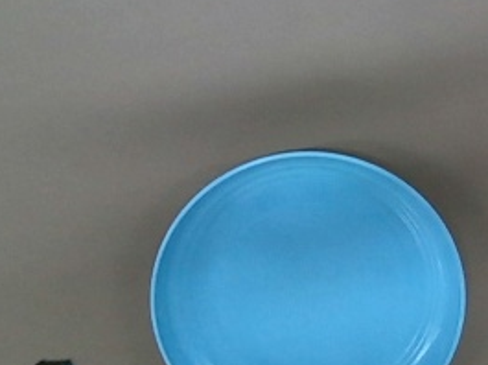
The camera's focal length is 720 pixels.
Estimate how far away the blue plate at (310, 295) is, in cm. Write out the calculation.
Physical size ≈ 19.6 cm
Opposite edges: (151, 298), (464, 298)
Apparent size = 464 - 151 = 313 px
Depth = focal length × physical size / apparent size = 720 × 19.6 / 313 = 45.1 cm
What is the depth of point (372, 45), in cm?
44.7
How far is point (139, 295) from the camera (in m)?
0.468
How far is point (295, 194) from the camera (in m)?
0.455
